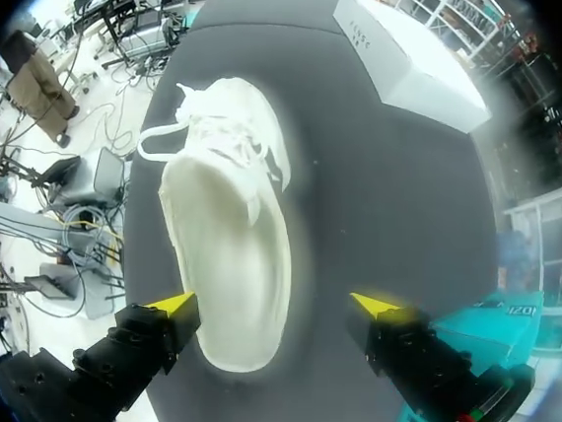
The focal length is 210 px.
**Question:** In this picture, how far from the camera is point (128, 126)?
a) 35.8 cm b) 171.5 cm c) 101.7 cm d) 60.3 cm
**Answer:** c

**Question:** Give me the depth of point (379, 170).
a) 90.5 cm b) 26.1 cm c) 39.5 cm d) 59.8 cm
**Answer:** b

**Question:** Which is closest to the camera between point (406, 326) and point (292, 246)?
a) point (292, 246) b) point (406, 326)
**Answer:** b

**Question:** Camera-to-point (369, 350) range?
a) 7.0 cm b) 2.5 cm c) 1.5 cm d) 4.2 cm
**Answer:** a

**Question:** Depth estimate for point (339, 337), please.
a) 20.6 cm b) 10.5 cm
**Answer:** a

